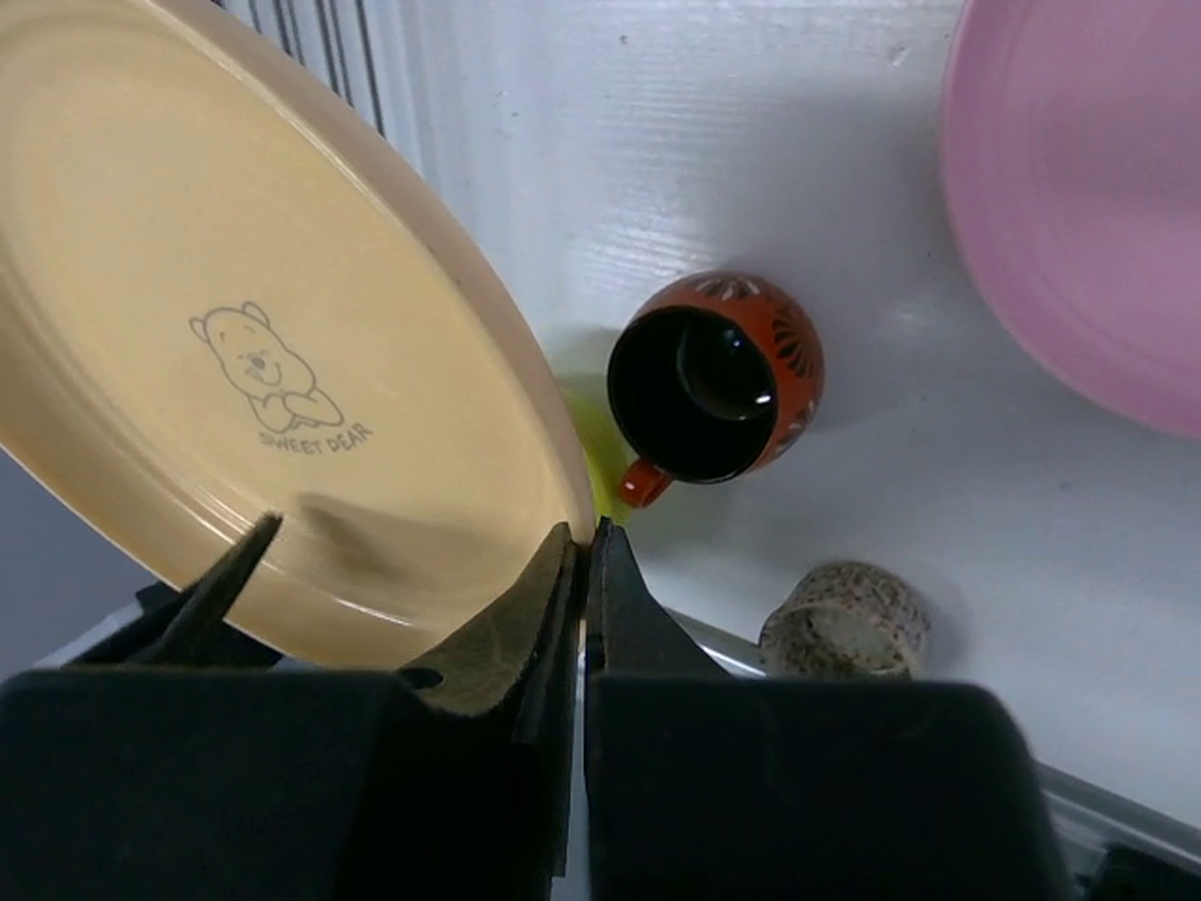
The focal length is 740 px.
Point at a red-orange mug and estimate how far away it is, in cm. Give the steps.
Position in the image: (715, 366)
Endpoints: (612, 409), (819, 341)
Span in the image = √((819 - 612)² + (409 - 341)²) = 218 px
Physical span ≈ 8.6 cm
Distance = focal length · physical span / span in the image = 740 · 8.6 / 218 = 29.2 cm
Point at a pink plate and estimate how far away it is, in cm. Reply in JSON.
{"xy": [1074, 94], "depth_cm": 22.3}
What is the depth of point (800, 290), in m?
0.301
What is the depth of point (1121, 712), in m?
0.301
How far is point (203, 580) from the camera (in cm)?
19.4
